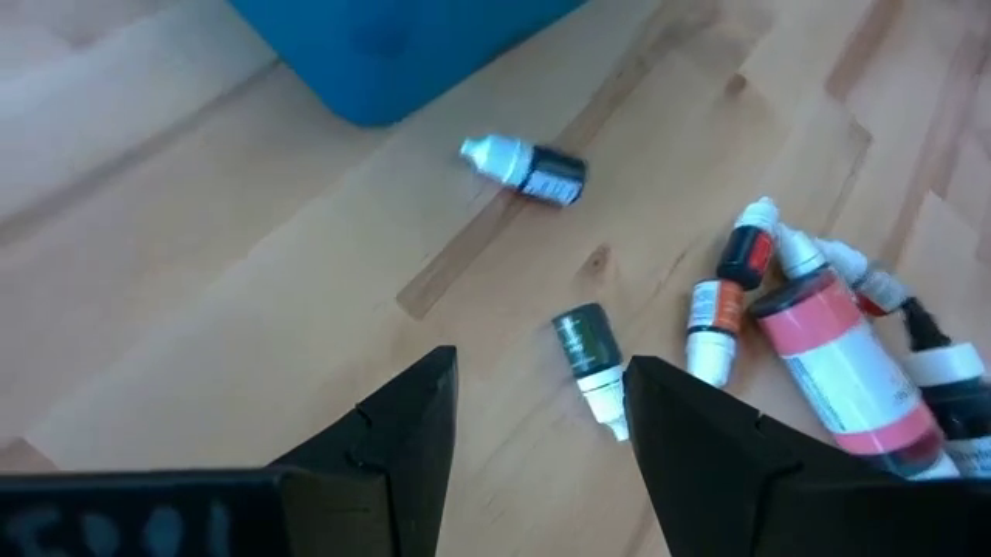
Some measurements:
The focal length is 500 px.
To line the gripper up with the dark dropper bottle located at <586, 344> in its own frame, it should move 2.0 cm right and 2.4 cm down.
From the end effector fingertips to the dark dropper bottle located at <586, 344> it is 6.7 cm.
